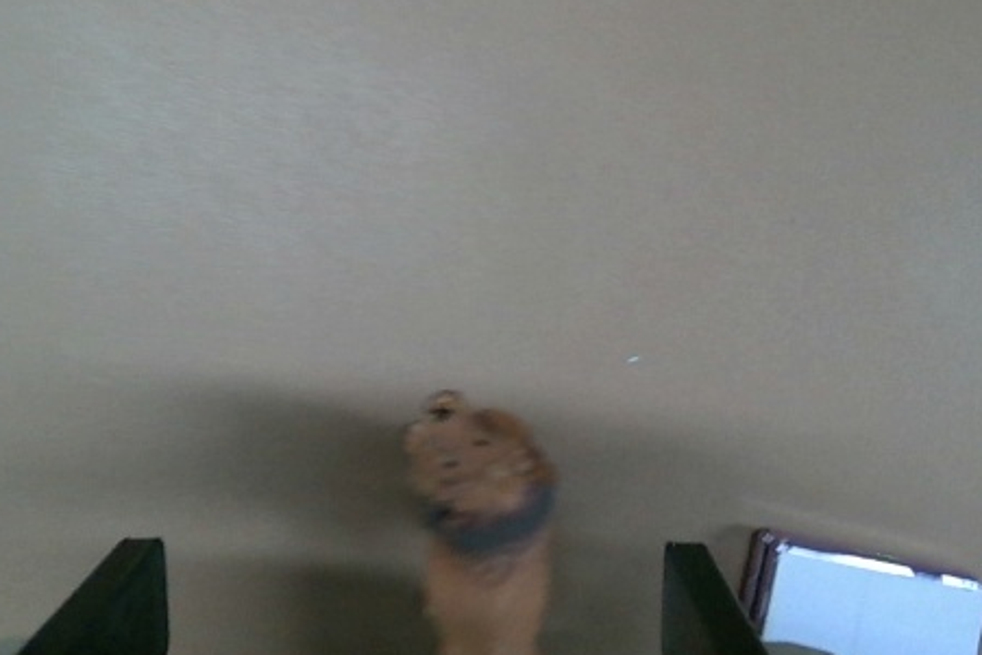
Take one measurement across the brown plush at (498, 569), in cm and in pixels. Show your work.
Real span: about 3.1 cm
Opposite edges: (425, 579), (550, 563)
Apparent span = sqrt((550 - 425)^2 + (579 - 563)^2) = 126 px
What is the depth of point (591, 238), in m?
0.26
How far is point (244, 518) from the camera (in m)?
0.24
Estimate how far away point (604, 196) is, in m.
0.26
